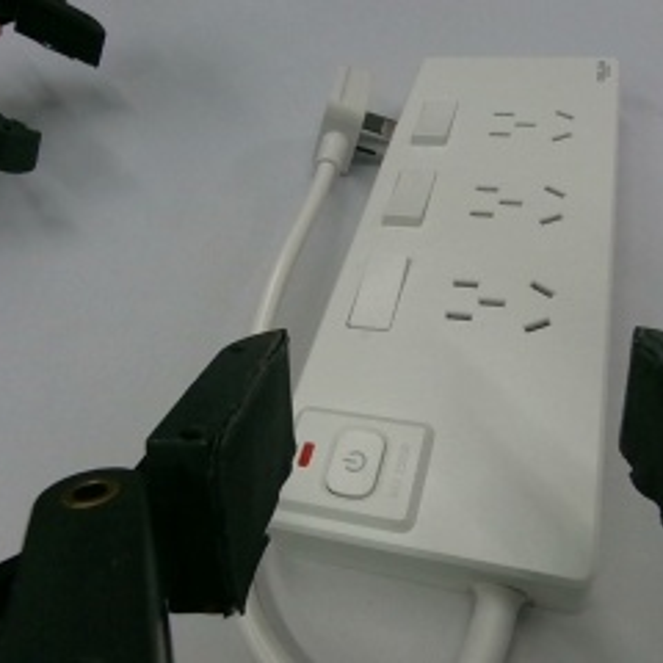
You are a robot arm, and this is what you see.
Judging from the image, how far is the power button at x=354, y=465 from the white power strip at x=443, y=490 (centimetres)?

About 2.3 cm, straight-line.

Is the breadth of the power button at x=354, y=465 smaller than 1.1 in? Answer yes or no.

Yes

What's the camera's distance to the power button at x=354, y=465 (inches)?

The camera is 6.0 in from the power button at x=354, y=465.

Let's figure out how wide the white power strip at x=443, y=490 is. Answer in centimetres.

Looks like 8.4 cm.

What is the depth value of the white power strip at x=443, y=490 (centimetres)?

The white power strip at x=443, y=490 sits about 15.0 cm away.

